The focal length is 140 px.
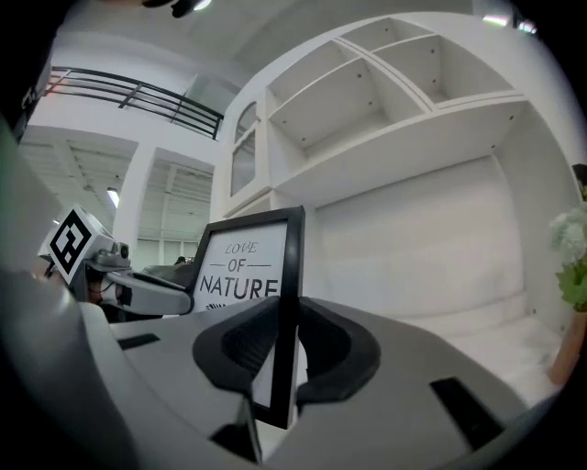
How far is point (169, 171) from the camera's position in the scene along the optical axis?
66.95 inches

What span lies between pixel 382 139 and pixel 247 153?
1.524 feet

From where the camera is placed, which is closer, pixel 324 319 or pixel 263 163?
pixel 324 319

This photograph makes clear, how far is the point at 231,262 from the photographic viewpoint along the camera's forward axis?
5.54 inches

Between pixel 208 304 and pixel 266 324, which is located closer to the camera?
pixel 266 324

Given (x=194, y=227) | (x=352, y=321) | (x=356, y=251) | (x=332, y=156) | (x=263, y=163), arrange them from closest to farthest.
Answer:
(x=352, y=321) < (x=332, y=156) < (x=263, y=163) < (x=356, y=251) < (x=194, y=227)

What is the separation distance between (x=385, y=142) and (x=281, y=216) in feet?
0.88

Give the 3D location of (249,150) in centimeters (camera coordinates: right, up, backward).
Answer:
(-16.6, 31.8, -48.0)

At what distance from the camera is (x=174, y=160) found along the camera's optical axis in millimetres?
1305

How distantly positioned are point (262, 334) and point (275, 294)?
3.9 cm

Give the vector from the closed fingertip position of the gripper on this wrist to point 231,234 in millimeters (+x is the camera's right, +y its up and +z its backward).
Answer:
(-63, 50, -46)

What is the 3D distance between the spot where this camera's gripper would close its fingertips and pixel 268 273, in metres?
0.03

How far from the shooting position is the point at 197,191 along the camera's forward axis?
2477 millimetres

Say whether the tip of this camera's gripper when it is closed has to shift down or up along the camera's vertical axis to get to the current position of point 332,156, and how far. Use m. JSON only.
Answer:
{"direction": "up", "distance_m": 0.211}

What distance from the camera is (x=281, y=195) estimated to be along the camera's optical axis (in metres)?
0.39

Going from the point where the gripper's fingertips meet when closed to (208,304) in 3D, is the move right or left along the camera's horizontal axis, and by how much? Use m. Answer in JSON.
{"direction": "left", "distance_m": 0.086}

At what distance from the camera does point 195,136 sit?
4.573 feet

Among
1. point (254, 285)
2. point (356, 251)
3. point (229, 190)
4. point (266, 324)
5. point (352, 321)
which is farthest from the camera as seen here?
point (229, 190)

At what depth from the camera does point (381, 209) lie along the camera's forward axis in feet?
1.34

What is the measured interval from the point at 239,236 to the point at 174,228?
5133mm

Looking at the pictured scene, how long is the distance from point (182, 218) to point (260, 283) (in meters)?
4.55

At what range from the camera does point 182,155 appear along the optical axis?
1.28 meters

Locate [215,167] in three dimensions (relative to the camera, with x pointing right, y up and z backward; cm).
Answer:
(-101.4, 85.3, -159.9)

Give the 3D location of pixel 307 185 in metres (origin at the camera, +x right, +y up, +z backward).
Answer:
(0.044, 0.129, -0.375)

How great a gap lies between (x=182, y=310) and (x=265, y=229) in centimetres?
12.6

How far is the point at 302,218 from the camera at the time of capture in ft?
0.45

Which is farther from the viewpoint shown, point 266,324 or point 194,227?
point 194,227
